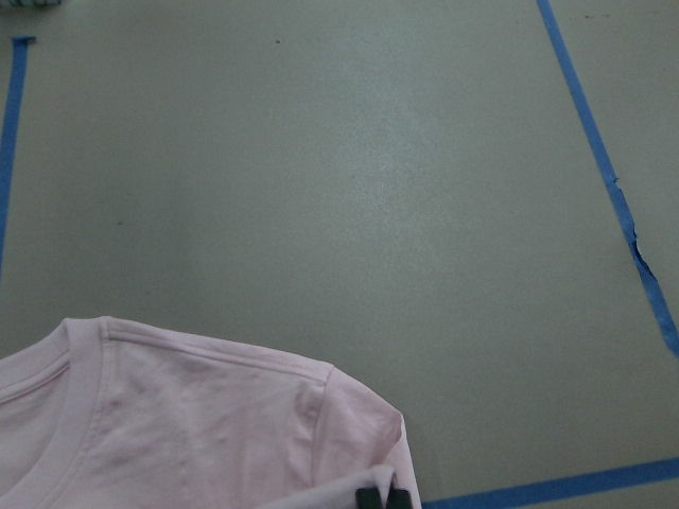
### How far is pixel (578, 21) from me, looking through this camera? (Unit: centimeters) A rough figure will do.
39

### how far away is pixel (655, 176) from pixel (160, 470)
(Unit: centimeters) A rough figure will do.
36

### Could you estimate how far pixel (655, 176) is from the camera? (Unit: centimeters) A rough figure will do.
34

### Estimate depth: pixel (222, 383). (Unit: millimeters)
273

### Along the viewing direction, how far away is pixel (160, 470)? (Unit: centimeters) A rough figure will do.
26

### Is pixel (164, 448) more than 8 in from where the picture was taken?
yes

